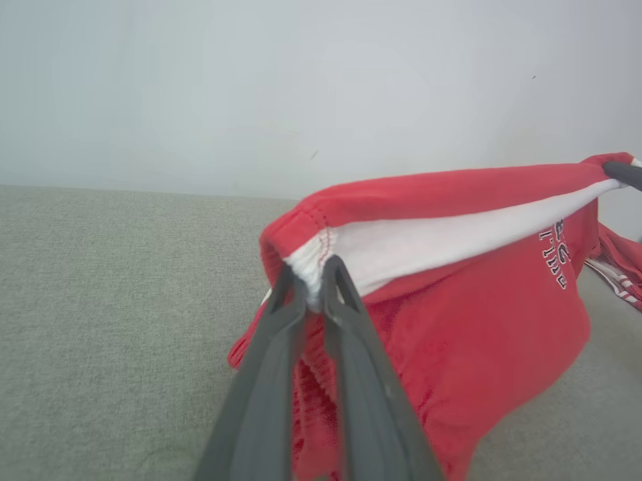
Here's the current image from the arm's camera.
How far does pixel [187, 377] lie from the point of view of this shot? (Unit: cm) I'd say 15.8 cm.
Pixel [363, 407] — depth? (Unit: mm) Close to 61 mm.
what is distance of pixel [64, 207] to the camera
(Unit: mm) Roughly 257 mm.
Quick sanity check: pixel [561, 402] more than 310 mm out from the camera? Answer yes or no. No.
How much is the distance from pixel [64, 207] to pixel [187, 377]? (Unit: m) Roughly 0.203 m.
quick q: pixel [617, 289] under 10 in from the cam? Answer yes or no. No.
